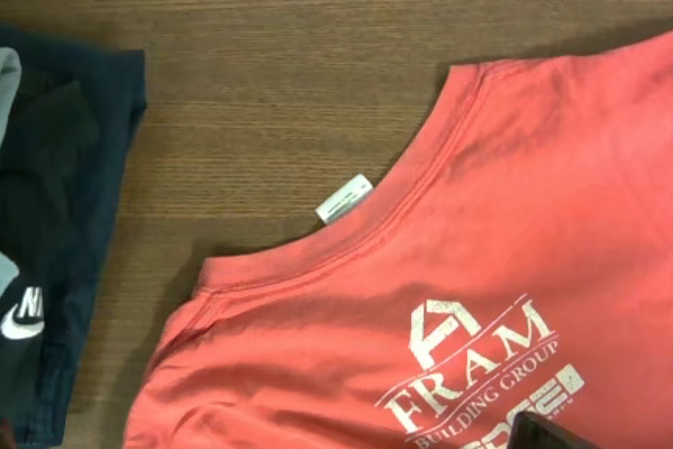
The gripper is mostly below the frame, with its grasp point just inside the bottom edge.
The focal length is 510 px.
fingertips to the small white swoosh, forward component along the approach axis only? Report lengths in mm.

Approx. 126 mm

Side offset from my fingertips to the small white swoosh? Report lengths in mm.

Left 115 mm

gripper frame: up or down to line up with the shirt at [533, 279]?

Down

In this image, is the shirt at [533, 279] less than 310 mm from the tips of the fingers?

Yes

